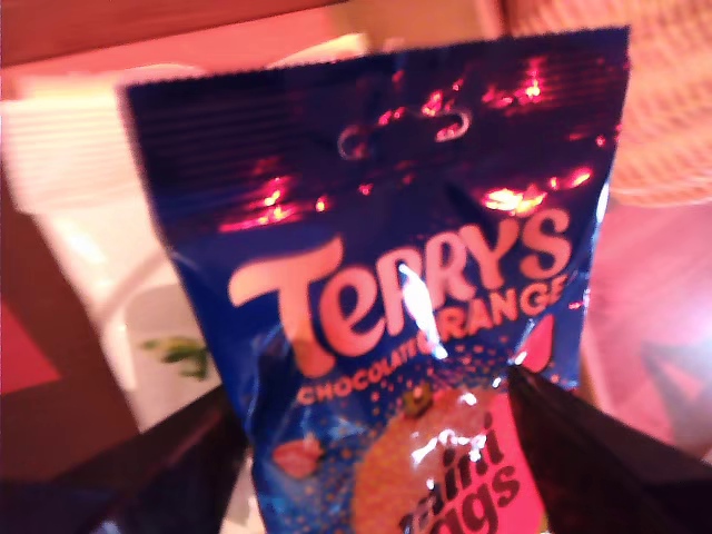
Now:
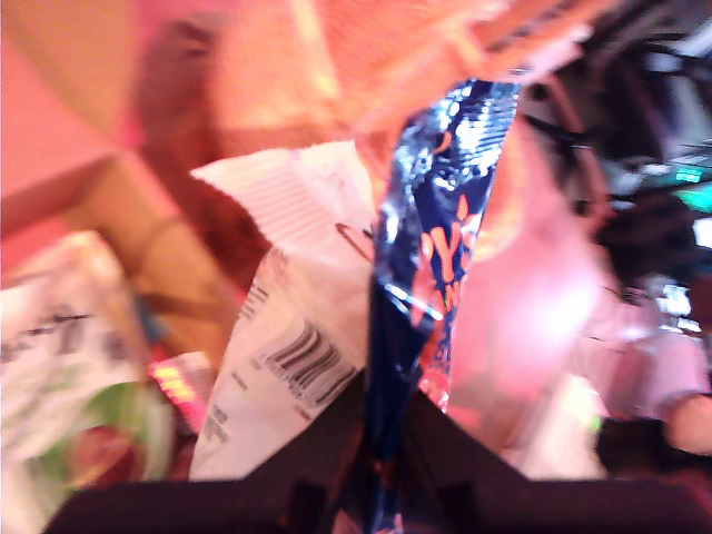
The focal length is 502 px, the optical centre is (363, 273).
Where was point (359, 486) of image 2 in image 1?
on the gripper
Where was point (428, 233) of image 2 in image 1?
moved
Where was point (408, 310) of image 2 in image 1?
moved
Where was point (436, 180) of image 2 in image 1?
moved
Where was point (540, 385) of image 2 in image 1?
out of view
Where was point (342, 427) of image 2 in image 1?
on the gripper
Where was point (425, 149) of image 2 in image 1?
moved
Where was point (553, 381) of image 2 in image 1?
out of view
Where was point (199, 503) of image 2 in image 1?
on the gripper
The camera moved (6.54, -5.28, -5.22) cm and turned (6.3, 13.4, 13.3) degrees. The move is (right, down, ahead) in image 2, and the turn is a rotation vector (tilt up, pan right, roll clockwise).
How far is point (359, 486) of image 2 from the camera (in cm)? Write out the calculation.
In image 1: it moves with the camera, so can't triangulate
Depth by eye ≈ 9.9 cm
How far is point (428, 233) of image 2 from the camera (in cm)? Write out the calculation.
In image 1: it moved, so can't triangulate
Depth by eye ≈ 9.8 cm
